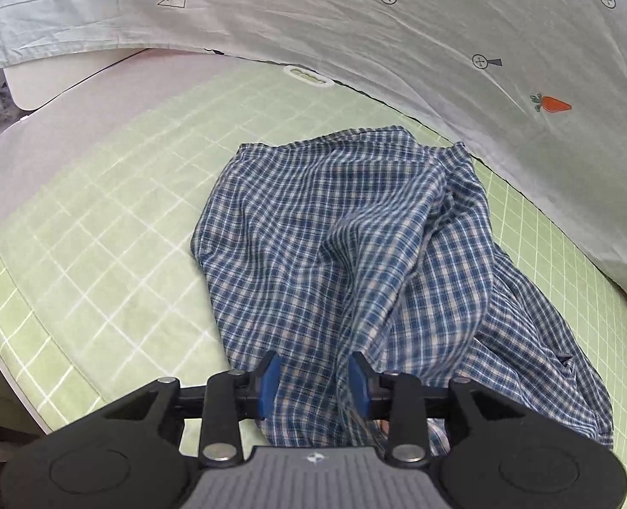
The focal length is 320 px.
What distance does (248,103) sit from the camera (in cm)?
43.8

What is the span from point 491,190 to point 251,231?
1.337 feet

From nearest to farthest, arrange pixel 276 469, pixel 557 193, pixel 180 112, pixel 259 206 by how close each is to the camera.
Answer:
pixel 276 469, pixel 259 206, pixel 180 112, pixel 557 193

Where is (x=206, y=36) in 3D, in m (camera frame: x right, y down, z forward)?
(-0.206, -0.433, 0.488)

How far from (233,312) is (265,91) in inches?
14.81

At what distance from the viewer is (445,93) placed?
48.6 cm

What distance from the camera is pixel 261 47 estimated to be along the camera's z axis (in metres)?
0.515

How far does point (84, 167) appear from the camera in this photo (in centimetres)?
31.6

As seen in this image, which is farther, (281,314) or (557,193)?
(557,193)

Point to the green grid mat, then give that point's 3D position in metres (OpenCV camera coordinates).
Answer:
[100, 247], at (-0.216, -0.012, 0.270)

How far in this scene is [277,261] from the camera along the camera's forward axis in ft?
0.919

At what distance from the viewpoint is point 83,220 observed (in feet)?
0.915

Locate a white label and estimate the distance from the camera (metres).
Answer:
(310, 76), 0.521 metres

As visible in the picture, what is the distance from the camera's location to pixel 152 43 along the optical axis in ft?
1.501

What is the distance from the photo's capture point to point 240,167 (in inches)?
13.17

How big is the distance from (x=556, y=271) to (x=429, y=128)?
335 millimetres

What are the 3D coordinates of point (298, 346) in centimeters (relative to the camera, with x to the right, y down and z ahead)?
(-1.2, 7.2, 24.1)

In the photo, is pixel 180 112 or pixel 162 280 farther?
pixel 180 112

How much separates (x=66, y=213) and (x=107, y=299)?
131 mm
